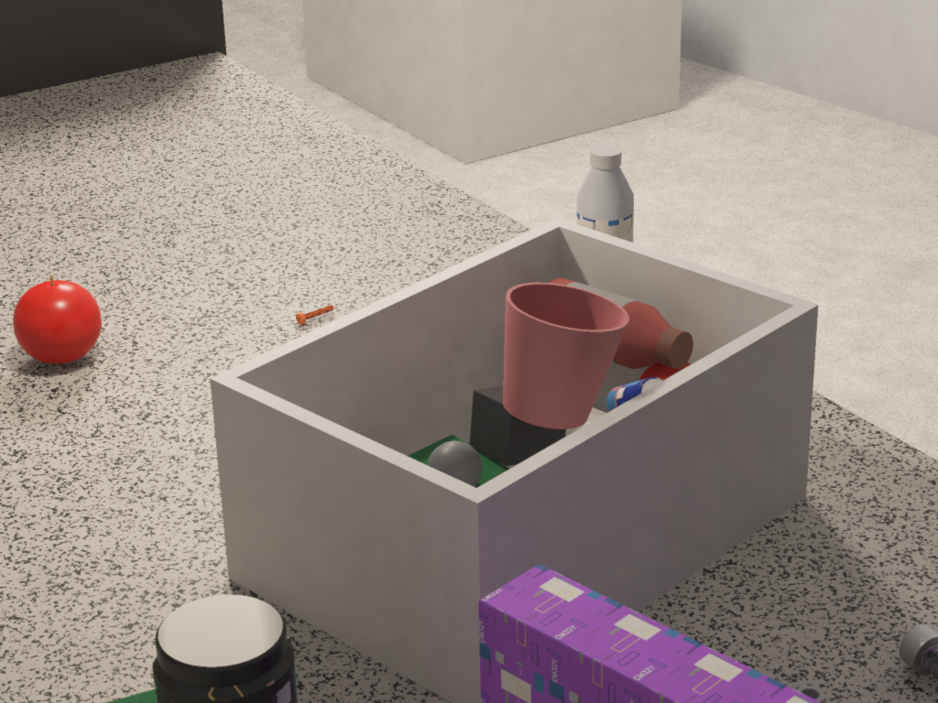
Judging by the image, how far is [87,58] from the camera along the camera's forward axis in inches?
98.20

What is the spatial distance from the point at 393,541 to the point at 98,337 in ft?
1.891

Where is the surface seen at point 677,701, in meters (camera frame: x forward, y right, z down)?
(1.036, 0.111, 0.186)

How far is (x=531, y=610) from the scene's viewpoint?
111.5cm

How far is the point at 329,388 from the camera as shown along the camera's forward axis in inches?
57.77

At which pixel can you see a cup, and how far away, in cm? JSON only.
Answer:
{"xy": [556, 355], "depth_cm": 137.2}

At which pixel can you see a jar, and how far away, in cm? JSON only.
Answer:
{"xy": [224, 654], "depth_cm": 114.3}

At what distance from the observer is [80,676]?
1.360m

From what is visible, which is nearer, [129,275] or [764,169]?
[129,275]

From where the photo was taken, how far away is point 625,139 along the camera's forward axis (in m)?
4.295

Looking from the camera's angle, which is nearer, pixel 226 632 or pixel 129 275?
pixel 226 632

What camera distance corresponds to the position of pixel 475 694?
1302 mm

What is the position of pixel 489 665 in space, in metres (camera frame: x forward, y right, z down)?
(1.140, 0.012, 0.183)

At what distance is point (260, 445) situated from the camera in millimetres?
1375

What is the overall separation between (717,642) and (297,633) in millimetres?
300

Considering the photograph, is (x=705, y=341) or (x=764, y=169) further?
(x=764, y=169)

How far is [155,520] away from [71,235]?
1.956ft

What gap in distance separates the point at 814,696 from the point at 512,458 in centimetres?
28.4

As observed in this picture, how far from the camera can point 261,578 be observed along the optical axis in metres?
1.435
